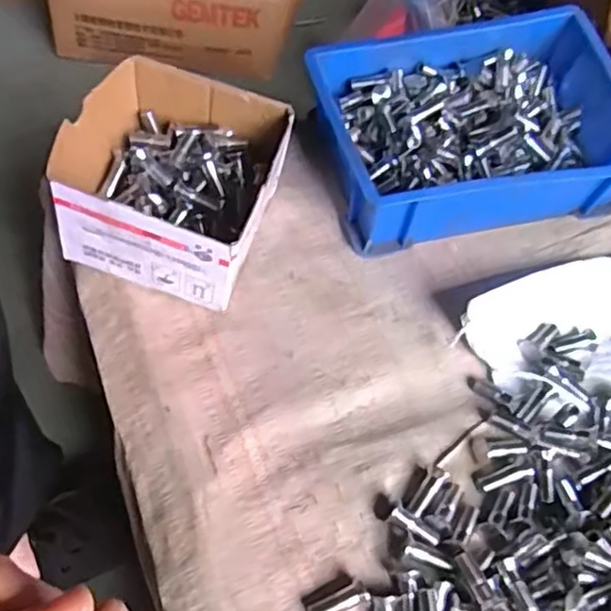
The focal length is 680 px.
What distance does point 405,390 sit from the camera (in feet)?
1.64

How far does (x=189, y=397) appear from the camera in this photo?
1.521ft

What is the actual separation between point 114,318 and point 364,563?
241mm

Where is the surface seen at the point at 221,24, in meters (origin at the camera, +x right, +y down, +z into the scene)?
(-0.127, -0.424, 1.027)

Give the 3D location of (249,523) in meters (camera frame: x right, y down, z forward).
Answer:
(-0.035, 0.136, 0.424)

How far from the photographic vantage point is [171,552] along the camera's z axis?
41.3cm

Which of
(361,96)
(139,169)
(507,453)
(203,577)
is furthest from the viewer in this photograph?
(361,96)

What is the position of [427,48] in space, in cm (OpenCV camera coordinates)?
(10.5, -22.2, 59.0)

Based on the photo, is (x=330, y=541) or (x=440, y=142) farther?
(x=440, y=142)

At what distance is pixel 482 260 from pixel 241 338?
0.713 feet

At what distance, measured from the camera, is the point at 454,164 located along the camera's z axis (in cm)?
56.4

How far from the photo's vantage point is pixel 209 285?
476 millimetres

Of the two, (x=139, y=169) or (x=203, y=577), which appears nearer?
(x=203, y=577)

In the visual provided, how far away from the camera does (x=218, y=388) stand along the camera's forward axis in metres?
0.47

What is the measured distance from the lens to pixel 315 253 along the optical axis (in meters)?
0.55

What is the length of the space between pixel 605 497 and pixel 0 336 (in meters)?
0.41

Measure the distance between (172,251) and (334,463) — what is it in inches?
7.06

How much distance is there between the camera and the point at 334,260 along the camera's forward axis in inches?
21.51

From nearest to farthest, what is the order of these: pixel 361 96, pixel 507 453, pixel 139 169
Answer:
pixel 507 453 < pixel 139 169 < pixel 361 96

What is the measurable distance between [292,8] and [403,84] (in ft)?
1.75

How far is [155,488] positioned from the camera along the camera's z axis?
1.430 ft

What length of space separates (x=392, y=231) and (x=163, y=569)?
29.7 centimetres

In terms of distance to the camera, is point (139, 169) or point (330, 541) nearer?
point (330, 541)
